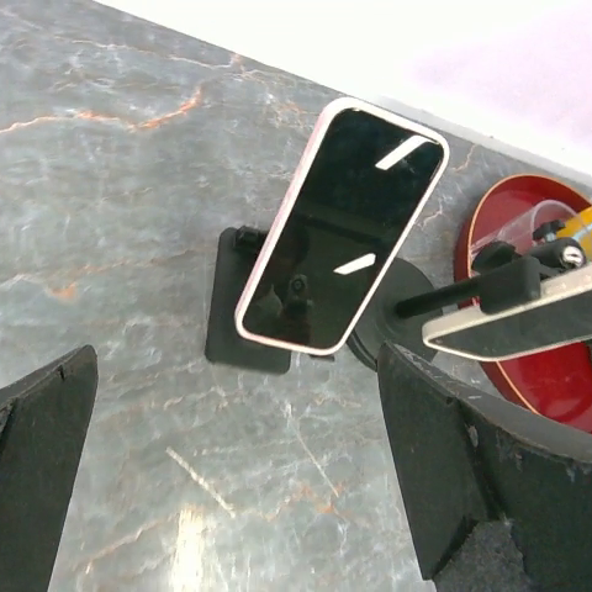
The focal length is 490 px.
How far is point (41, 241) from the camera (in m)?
0.35
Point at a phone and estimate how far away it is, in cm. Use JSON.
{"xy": [371, 167], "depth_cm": 25.5}
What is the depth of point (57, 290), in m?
0.34
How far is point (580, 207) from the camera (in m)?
0.59
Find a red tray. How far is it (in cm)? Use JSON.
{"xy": [554, 382], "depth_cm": 50.8}
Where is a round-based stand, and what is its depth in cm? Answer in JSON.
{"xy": [379, 326], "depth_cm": 42.2}
